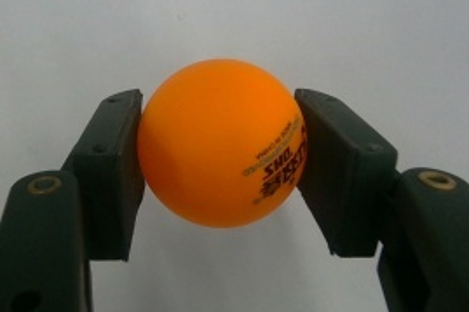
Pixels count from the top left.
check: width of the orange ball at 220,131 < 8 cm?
Yes
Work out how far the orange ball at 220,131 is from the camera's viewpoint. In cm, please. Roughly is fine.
9
